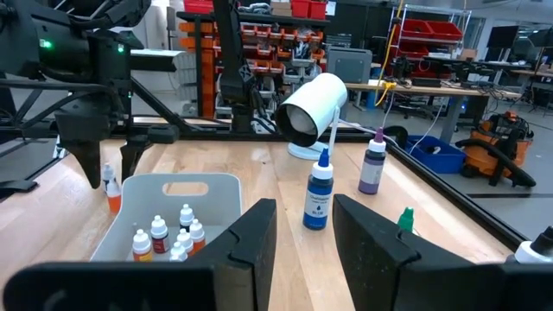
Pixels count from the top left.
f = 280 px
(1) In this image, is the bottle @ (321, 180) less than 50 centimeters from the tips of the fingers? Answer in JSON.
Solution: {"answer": true}
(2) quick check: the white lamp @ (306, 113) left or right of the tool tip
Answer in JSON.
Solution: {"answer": "right"}
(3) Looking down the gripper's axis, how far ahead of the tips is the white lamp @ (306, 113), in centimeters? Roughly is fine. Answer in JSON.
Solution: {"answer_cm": 42}
